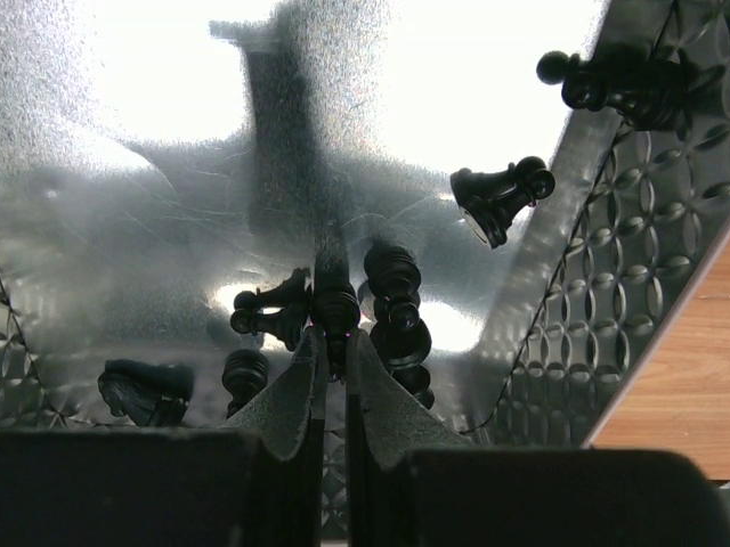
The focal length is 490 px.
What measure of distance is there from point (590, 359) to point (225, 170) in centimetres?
11.3

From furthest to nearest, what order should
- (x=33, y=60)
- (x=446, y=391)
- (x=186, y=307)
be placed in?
(x=446, y=391) → (x=186, y=307) → (x=33, y=60)

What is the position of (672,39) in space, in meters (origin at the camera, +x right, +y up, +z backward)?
(0.070, 0.054, -0.115)

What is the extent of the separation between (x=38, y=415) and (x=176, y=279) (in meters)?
0.079

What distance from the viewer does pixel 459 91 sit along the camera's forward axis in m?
0.123

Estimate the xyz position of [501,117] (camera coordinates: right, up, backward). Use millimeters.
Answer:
(35, 40, -129)

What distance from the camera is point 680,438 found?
0.753 feet

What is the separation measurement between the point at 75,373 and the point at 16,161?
0.081 meters

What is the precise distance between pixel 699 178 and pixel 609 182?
3.1cm

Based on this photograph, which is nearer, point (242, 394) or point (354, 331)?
point (354, 331)

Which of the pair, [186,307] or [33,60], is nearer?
[33,60]

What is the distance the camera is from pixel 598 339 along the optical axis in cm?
13.6

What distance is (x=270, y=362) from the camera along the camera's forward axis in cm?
17.3

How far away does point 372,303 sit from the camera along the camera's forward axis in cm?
15.9

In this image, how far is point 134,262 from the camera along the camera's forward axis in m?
0.145

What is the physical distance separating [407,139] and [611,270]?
0.064 metres

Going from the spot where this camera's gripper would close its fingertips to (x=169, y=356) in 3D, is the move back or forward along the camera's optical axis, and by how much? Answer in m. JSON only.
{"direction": "forward", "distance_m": 0.020}

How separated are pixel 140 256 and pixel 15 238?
0.112ft

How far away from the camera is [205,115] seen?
0.121 meters

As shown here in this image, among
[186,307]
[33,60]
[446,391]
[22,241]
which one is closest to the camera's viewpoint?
[33,60]

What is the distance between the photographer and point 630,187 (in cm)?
12.7

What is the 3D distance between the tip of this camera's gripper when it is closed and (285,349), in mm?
30

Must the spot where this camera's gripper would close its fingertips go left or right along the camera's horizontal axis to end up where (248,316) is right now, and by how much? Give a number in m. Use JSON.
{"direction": "left", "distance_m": 0.029}

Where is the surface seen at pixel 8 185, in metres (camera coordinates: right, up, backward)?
(-0.094, 0.023, -0.125)

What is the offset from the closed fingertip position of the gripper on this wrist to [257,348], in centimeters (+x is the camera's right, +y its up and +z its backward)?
(-2.9, -0.7, -2.1)

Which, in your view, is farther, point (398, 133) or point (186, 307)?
point (186, 307)

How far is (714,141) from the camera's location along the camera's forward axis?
0.101m
